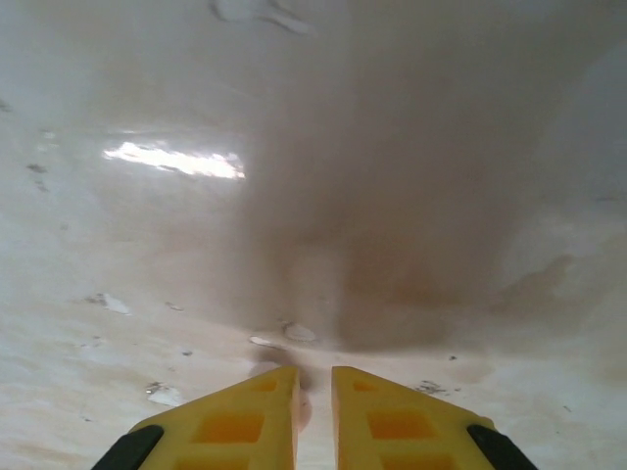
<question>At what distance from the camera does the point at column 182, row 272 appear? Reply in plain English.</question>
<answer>The camera depth at the point at column 182, row 272 is 88 millimeters.</answer>
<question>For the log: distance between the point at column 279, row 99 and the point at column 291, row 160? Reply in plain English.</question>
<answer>Straight-line distance, the point at column 279, row 99 to the point at column 291, row 160: 11 millimeters.</answer>
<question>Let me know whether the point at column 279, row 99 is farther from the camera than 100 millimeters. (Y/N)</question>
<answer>N</answer>
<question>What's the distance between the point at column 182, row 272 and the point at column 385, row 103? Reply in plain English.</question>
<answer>The distance of the point at column 182, row 272 from the point at column 385, row 103 is about 57 millimeters.</answer>
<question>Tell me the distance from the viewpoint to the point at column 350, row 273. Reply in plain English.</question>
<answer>The point at column 350, row 273 appears at a camera distance of 83 millimeters.</answer>
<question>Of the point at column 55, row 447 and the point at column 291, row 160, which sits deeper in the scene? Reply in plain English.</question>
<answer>Measured from the camera, the farther of the point at column 55, row 447 and the point at column 291, row 160 is the point at column 55, row 447.</answer>
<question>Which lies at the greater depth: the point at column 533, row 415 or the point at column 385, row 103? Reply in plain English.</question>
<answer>Of the point at column 533, row 415 and the point at column 385, row 103, the one with the larger depth is the point at column 533, row 415.</answer>
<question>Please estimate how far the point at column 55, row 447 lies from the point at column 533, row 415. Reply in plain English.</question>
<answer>A straight line from the point at column 55, row 447 to the point at column 533, row 415 would be 180 millimeters long.</answer>
